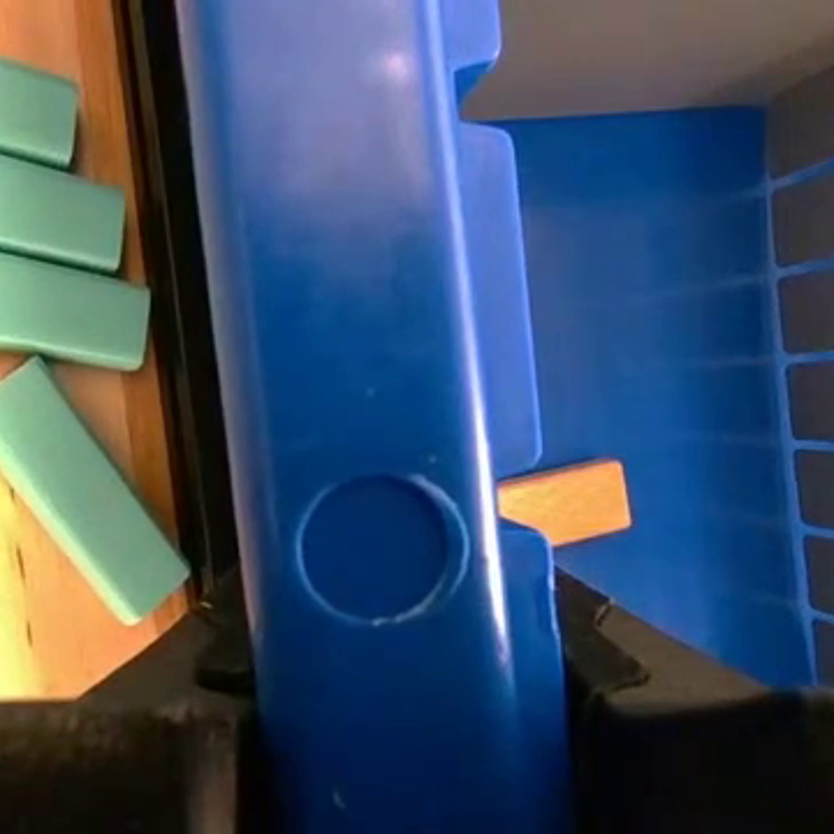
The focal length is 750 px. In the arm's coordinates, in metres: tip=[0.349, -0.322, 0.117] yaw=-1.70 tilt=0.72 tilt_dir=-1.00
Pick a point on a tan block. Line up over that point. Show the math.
Tan block: pixel (566, 501)
Where the gripper would land: (136, 515)
Gap right in the image ≈ 0.140 m
Gap up in the image ≈ 0.002 m
Image right, in the arm's axes = (cos(yaw), sin(yaw)) = (cos(-1.70), sin(-1.70)) = (-0.129, -0.992)
Image up, in the arm's axes = (-sin(yaw), cos(yaw)) = (0.992, -0.129)
Move = gap right × image right + gap up × image up = 0.140 × (-0.129, -0.992) + 0.002 × (0.992, -0.129) = (-0.016, -0.139) m
New position = tip + move = (0.349, -0.322) + (-0.016, -0.139) = (0.333, -0.461) m
Distance to move = √((-0.016)² + (-0.139)²) = 0.140 m
Lined up before the move (within 0.02 m)? 0.140 ≥ 0.02, so no
